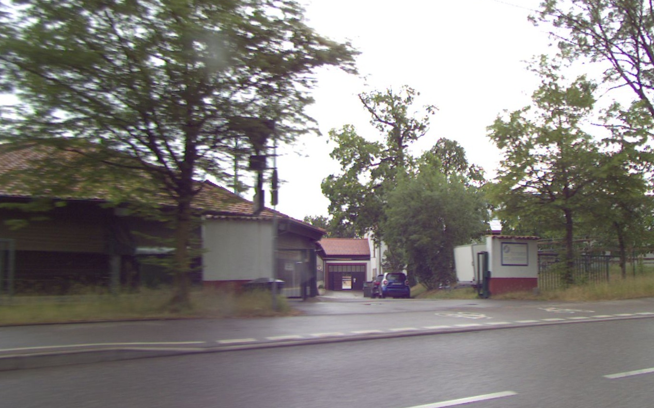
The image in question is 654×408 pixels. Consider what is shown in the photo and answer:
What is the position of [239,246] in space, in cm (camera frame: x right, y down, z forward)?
(-226, 110, 1358)

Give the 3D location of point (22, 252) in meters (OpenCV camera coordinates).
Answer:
(-7.80, 1.23, 13.75)

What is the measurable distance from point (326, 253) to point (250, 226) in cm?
4934

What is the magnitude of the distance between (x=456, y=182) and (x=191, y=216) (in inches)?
685

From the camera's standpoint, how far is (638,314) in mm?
9795

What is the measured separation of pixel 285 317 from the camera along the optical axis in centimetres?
922

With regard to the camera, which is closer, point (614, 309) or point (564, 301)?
point (614, 309)

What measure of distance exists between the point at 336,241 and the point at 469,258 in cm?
5662

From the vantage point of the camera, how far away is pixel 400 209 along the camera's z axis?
2620 centimetres

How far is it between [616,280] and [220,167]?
1320 cm

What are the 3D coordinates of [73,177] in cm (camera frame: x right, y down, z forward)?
(-475, -47, 1011)

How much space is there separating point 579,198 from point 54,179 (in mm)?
13715

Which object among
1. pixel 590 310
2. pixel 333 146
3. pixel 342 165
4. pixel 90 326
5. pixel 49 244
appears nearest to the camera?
pixel 90 326

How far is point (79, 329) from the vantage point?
7.28 m

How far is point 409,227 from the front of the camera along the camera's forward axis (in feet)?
89.4

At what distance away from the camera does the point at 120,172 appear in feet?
35.6

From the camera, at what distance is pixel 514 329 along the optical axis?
26.4 ft

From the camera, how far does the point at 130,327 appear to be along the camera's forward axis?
771 centimetres

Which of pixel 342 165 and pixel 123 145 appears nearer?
pixel 123 145

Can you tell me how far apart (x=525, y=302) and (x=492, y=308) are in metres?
2.08

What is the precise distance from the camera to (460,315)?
960 cm

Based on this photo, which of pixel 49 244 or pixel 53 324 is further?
pixel 49 244

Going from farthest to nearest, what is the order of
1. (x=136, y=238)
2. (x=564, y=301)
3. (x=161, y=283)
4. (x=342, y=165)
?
1. (x=342, y=165)
2. (x=136, y=238)
3. (x=564, y=301)
4. (x=161, y=283)
